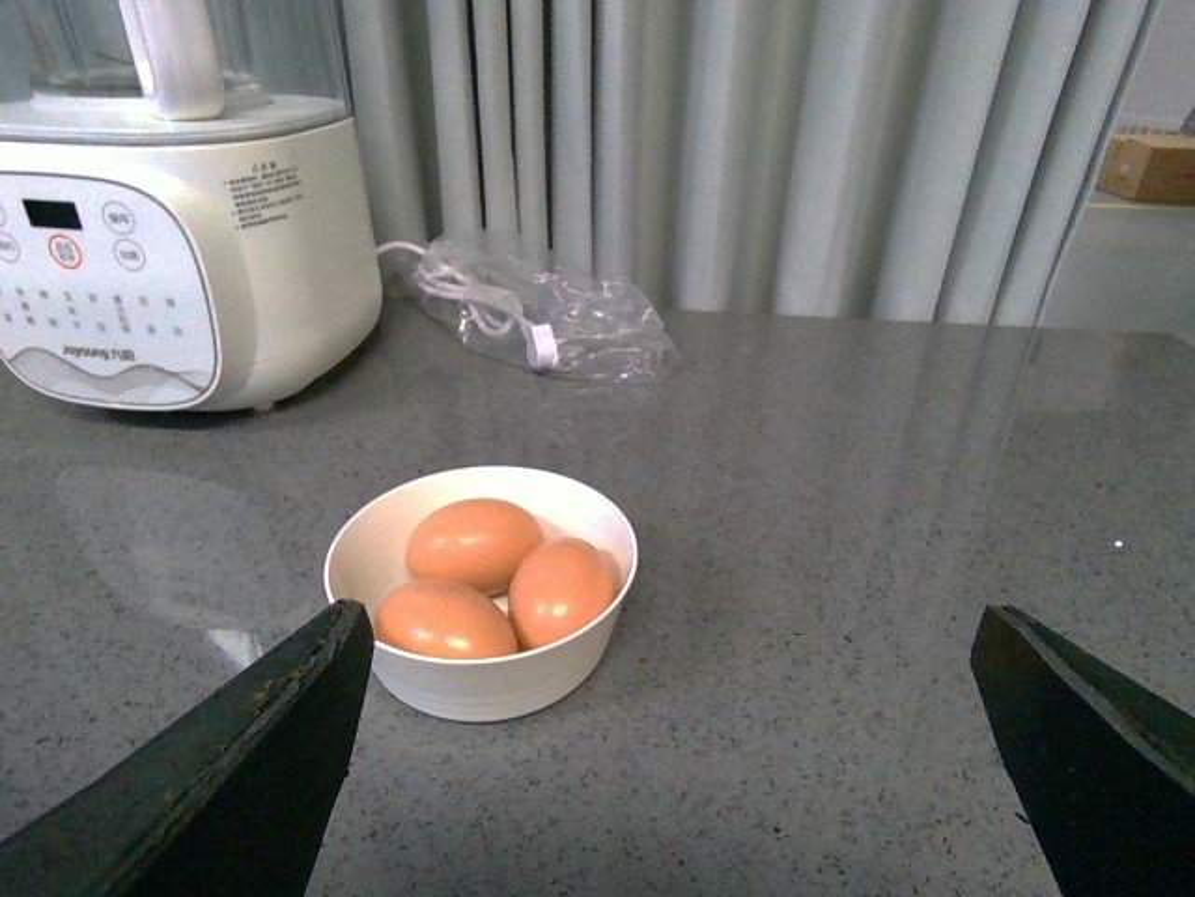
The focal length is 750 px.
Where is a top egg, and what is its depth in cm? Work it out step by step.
Position in the image: (475, 541)
Endpoints: (417, 528), (527, 554)
Size in pixels = √((527 - 417)² + (554 - 528)²) = 113 px
Actual size ≈ 4.9 cm
Distance from the camera = focal length × actual size / size in pixels = 750 × 4.9 / 113 = 32.5 cm
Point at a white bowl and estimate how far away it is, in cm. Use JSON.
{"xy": [512, 686], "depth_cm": 25.2}
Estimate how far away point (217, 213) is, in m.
0.392
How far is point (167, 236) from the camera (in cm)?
38.2
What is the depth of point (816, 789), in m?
0.252
